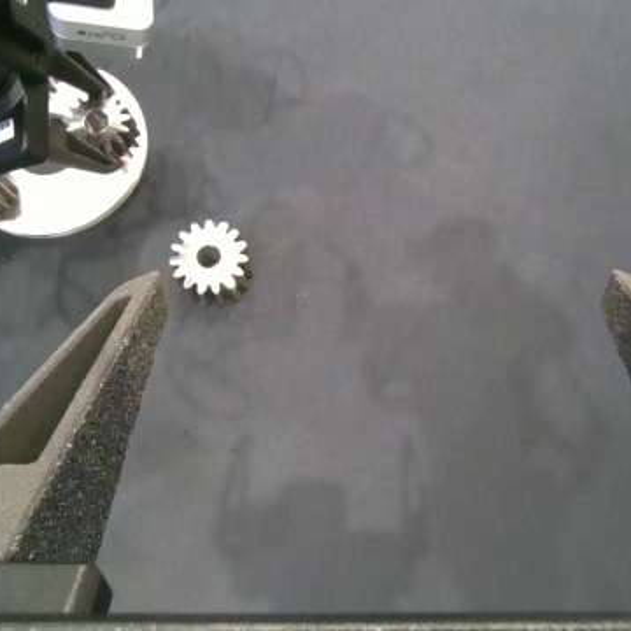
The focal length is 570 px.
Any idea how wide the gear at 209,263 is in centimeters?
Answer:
I'd say 4.7 cm.
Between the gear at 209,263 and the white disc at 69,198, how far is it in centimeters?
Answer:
I'd say 10.8 cm.
